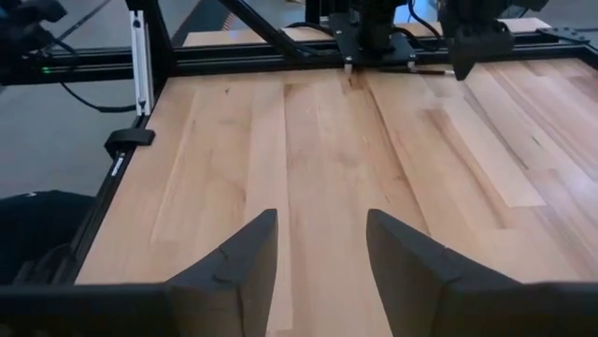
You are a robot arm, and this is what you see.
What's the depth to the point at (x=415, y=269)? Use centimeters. 7.3 cm.
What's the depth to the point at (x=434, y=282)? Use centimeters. 6.5 cm.
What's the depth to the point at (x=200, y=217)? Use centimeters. 31.5 cm.
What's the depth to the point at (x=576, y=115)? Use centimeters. 41.8 cm.
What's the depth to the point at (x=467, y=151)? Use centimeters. 37.5 cm.
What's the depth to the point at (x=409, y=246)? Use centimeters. 7.6 cm.
